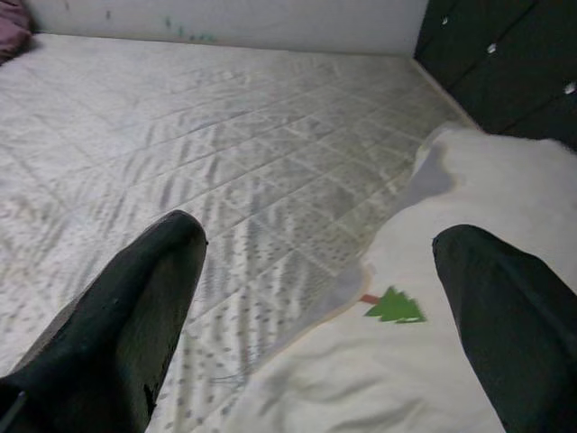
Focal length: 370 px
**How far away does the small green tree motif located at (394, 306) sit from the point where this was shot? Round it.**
approx. 32 cm

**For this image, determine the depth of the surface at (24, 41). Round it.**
approx. 104 cm

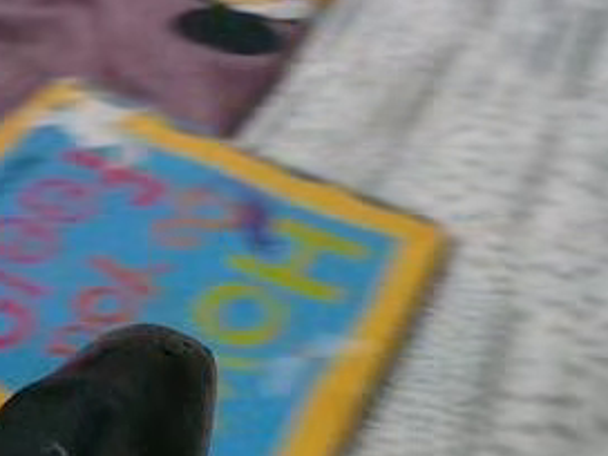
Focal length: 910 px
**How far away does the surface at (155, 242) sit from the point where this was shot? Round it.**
approx. 35 cm

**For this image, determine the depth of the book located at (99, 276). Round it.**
approx. 34 cm

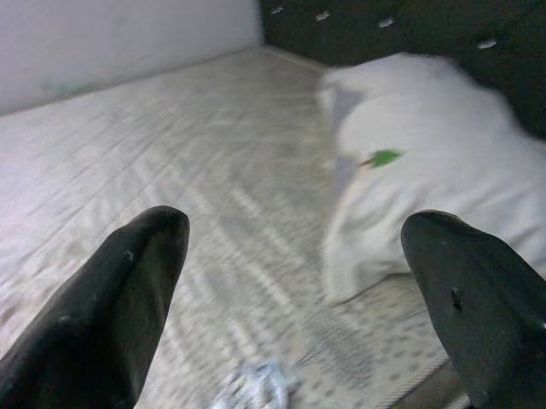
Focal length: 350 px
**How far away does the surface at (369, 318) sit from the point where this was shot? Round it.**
approx. 45 cm

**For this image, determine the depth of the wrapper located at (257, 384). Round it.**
approx. 40 cm

